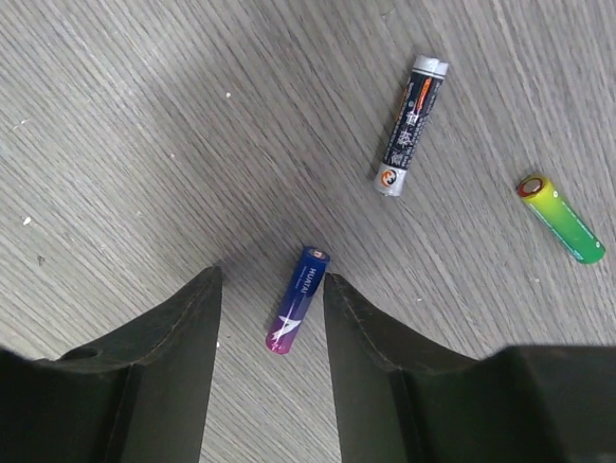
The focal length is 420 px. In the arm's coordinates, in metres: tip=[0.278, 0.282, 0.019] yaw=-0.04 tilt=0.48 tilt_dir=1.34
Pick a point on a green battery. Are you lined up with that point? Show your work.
Green battery: pixel (562, 220)
Spot straight below the gripper: (270, 273)
Error right in the image ~ 0.101 m
Error up in the image ~ 0.021 m
Image right, in the arm's axes = (cos(yaw), sin(yaw)) = (cos(-0.04), sin(-0.04)) = (0.999, -0.040)
Image up, in the arm's axes = (-sin(yaw), cos(yaw)) = (0.040, 0.999)
Move = error right * image right + error up * image up = 0.101 * (0.999, -0.040) + 0.021 * (0.040, 0.999) = (0.102, 0.017) m
Target = tip + move = (0.278, 0.282) + (0.102, 0.017) = (0.380, 0.299) m
Length of the move = sqrt(0.102**2 + 0.017**2) = 0.103 m
Lined up (within 0.02 m)? 0.103 >= 0.02, so no
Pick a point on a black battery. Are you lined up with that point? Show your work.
Black battery: pixel (412, 125)
Spot straight below the gripper: (270, 273)
Error right in the image ~ 0.041 m
Error up in the image ~ 0.055 m
Image right, in the arm's axes = (cos(yaw), sin(yaw)) = (cos(-0.04), sin(-0.04)) = (0.999, -0.040)
Image up, in the arm's axes = (-sin(yaw), cos(yaw)) = (0.040, 0.999)
Move = error right * image right + error up * image up = 0.041 * (0.999, -0.040) + 0.055 * (0.040, 0.999) = (0.043, 0.053) m
Target = tip + move = (0.278, 0.282) + (0.043, 0.053) = (0.321, 0.335) m
Length of the move = sqrt(0.043**2 + 0.053**2) = 0.068 m
Lined up (within 0.02 m)? 0.068 >= 0.02, so no
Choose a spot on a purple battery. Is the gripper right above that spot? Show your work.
Purple battery: pixel (297, 315)
Spot straight below the gripper: (270, 273)
Error right in the image ~ 0.010 m
Error up in the image ~ -0.016 m
Image right, in the arm's axes = (cos(yaw), sin(yaw)) = (cos(-0.04), sin(-0.04)) = (0.999, -0.040)
Image up, in the arm's axes = (-sin(yaw), cos(yaw)) = (0.040, 0.999)
Move = error right * image right + error up * image up = 0.010 * (0.999, -0.040) + (-0.016) * (0.040, 0.999) = (0.009, -0.016) m
Target = tip + move = (0.278, 0.282) + (0.009, -0.016) = (0.287, 0.266) m
Length of the move = sqrt(0.009**2 + (-0.016)**2) = 0.018 m
Lined up (within 0.02 m)? 0.018 < 0.02, so yes
